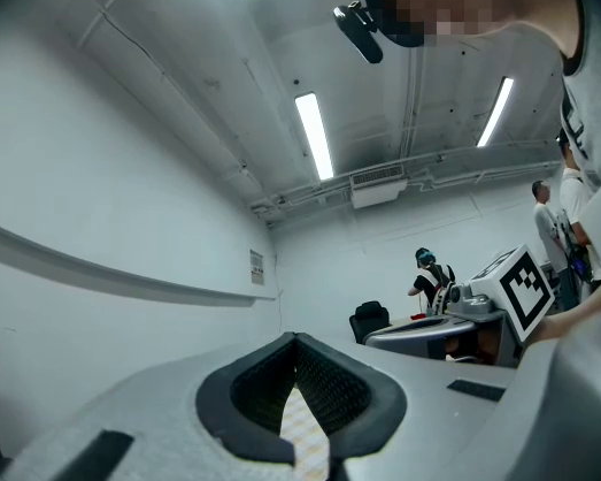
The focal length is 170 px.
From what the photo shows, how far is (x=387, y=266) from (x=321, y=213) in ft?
5.329

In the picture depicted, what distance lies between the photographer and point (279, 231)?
3.627 m

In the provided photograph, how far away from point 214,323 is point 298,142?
247.9 cm

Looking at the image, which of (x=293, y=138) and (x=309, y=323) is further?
(x=309, y=323)

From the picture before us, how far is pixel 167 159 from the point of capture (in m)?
1.439

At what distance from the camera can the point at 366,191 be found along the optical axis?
9.056 feet

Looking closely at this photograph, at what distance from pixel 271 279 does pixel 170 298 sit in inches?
76.98

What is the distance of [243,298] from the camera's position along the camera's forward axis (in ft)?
7.823

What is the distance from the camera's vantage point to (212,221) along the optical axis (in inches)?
78.03

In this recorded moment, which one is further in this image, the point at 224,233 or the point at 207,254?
the point at 224,233

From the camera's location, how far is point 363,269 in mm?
2937

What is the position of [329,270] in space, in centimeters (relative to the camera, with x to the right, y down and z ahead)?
(52.3, 55.1, 309.3)

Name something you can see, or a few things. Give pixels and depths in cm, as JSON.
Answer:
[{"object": "small wall notice", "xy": [257, 265], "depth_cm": 280.9}]

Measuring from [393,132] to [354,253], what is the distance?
212.7 centimetres

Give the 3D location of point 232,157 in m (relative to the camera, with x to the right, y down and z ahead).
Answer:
(-0.831, -1.043, 1.959)

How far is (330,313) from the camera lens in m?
2.835

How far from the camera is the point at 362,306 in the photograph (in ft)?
7.112

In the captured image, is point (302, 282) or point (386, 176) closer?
point (386, 176)
